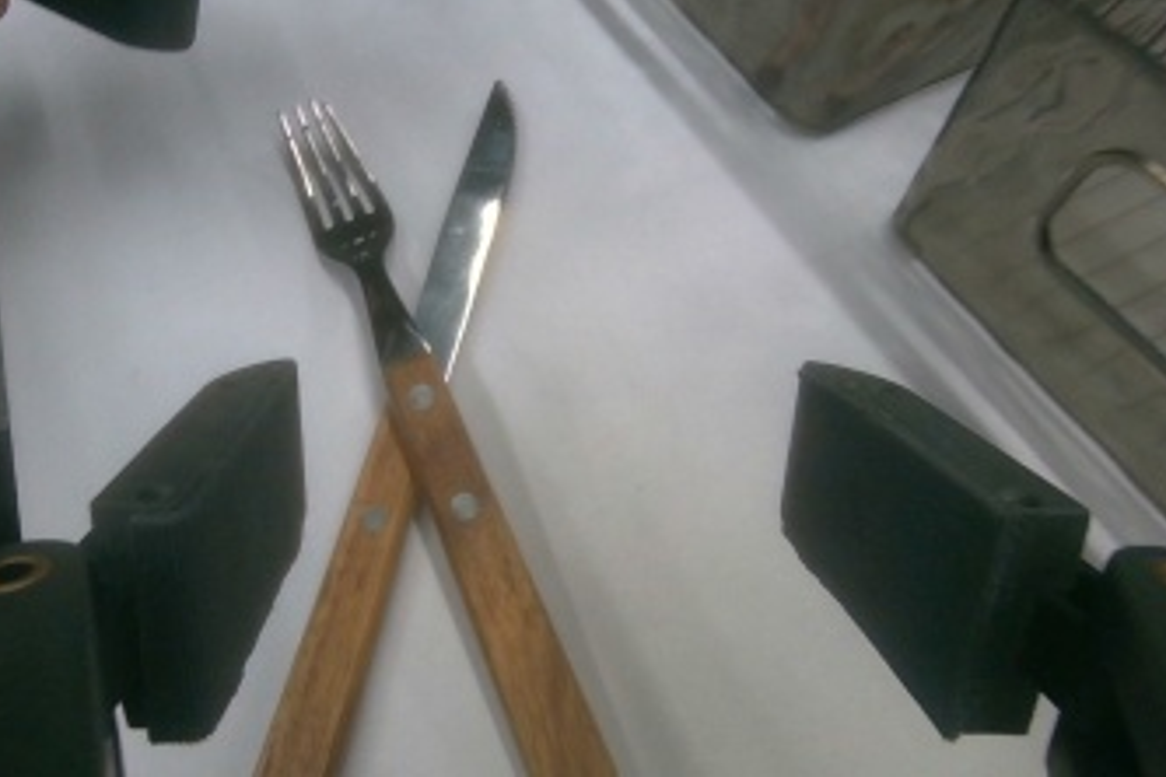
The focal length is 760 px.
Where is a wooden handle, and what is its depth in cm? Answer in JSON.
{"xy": [313, 722], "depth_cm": 15.2}
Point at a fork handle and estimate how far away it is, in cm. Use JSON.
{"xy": [554, 733], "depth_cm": 14.6}
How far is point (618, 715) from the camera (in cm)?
15.6
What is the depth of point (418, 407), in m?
0.173
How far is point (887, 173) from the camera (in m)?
0.215
